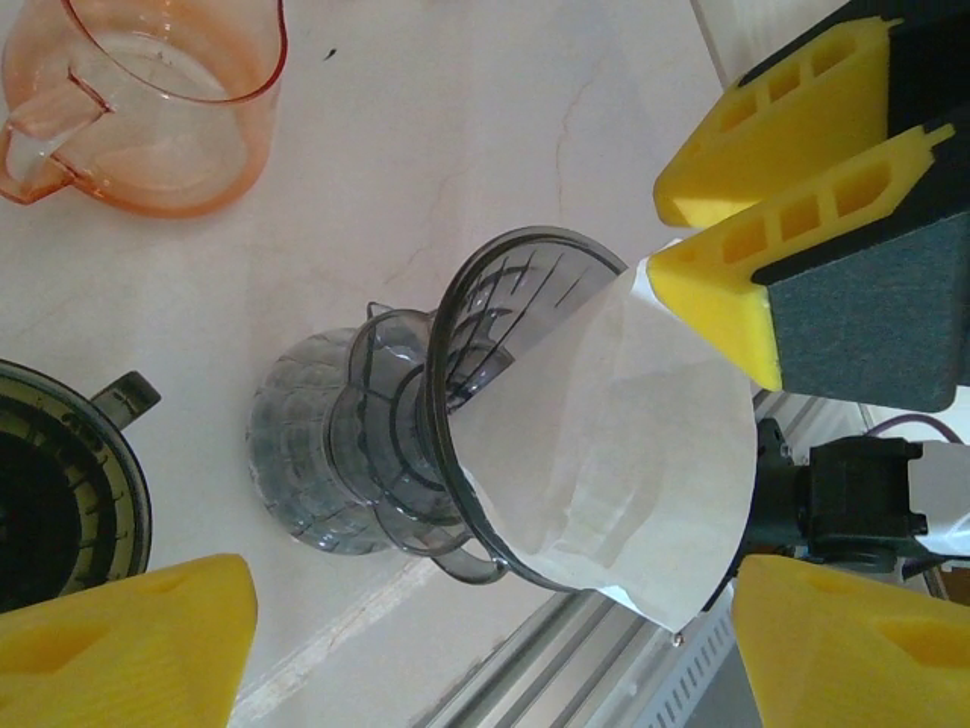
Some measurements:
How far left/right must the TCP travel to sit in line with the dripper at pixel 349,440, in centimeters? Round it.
It's 5 centimeters to the left.

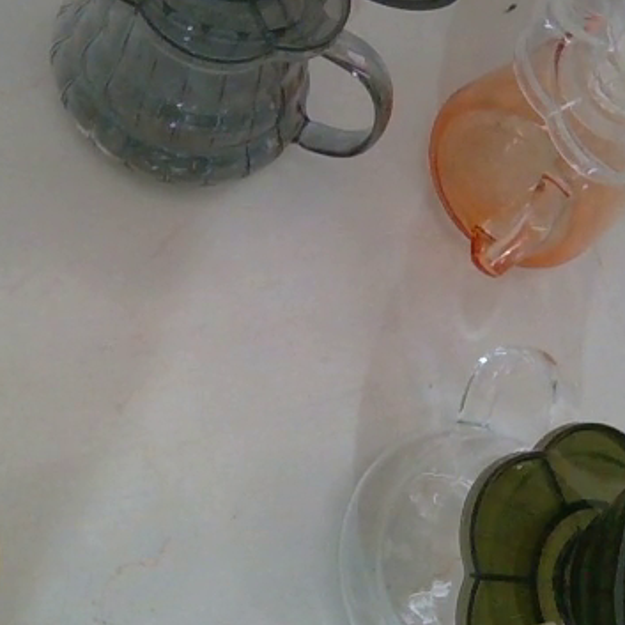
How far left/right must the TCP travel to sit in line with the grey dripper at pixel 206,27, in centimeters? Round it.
It's 4 centimeters to the left.

